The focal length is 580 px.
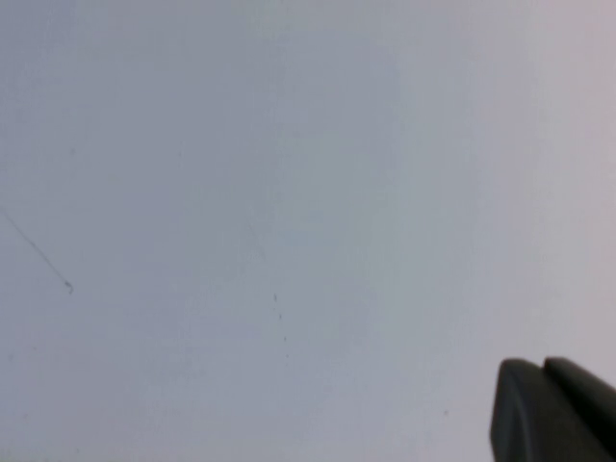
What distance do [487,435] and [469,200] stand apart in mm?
250

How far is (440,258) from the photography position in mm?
587

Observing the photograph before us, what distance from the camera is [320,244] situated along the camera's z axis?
0.575 metres

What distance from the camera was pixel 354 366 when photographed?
59.8 cm

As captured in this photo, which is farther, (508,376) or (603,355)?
(603,355)

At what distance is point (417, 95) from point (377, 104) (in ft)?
0.128

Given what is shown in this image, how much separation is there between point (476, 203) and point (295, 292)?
0.659 ft

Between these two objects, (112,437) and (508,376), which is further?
(112,437)

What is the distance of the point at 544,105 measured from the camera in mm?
575

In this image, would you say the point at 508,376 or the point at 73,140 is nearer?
the point at 508,376

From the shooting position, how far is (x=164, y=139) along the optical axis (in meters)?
0.548

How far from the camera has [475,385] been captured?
61.2cm

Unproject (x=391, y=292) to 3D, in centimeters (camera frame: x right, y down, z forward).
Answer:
(8.6, 4.9, 58.8)

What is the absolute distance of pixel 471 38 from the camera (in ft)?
1.830

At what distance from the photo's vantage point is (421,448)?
0.617 meters

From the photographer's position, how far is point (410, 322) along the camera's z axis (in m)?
0.595

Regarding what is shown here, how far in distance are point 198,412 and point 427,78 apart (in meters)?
0.400

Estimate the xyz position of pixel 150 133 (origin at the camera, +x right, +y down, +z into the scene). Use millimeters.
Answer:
(-145, -103, 546)

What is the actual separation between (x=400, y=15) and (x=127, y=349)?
0.412 m

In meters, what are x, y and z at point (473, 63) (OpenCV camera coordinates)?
(0.159, -0.173, 0.562)

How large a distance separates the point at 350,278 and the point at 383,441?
0.585 ft
